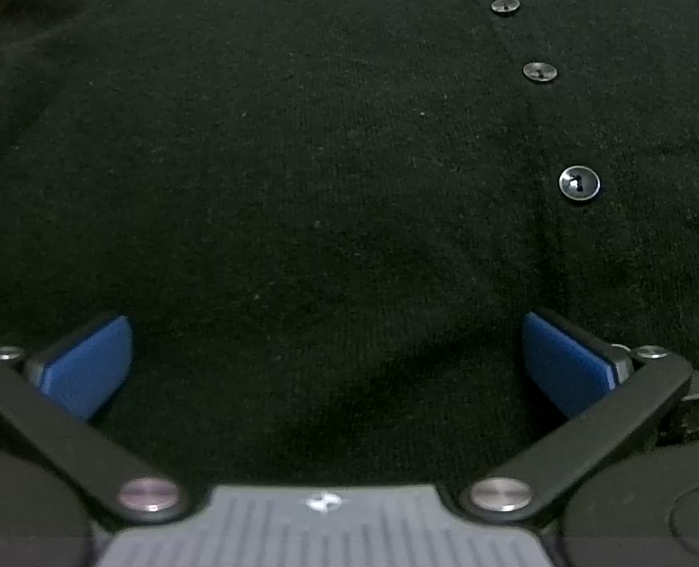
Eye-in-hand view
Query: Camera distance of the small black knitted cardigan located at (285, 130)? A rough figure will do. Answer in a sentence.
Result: Its depth is about 7 in.
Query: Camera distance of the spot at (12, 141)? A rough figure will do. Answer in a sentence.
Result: Its depth is about 7 in.
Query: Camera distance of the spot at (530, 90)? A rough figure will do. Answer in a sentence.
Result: Its depth is about 8 in.
